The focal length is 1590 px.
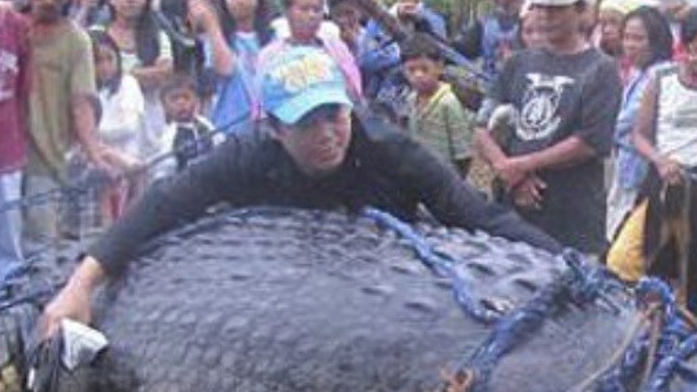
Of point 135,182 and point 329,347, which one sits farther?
point 135,182

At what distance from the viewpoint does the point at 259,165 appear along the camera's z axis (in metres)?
4.54

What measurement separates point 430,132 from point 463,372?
4.22 meters

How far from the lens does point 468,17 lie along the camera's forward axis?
14.7 metres

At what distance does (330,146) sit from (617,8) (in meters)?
4.67

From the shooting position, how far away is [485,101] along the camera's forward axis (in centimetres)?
693

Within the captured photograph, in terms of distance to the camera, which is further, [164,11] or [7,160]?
[164,11]

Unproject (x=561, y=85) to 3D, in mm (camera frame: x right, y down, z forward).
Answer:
(873, -454, 6512)

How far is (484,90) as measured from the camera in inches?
335

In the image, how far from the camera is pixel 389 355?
12.3 ft

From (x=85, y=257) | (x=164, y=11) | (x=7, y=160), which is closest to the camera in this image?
(x=85, y=257)

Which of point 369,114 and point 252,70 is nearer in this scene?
point 369,114

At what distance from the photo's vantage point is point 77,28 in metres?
7.93

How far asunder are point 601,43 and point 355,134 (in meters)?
4.53

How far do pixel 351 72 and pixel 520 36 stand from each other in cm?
136

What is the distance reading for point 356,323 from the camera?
384 cm

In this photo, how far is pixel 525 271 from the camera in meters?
3.97

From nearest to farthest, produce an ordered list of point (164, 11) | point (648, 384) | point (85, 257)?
point (648, 384) < point (85, 257) < point (164, 11)

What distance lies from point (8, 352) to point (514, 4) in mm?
5800

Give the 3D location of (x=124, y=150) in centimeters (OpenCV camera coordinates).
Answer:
(-111, -22, 818)

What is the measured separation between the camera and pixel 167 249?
446 centimetres

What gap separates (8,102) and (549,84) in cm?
261

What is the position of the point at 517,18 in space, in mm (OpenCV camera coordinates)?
(1026, -1078, 9675)
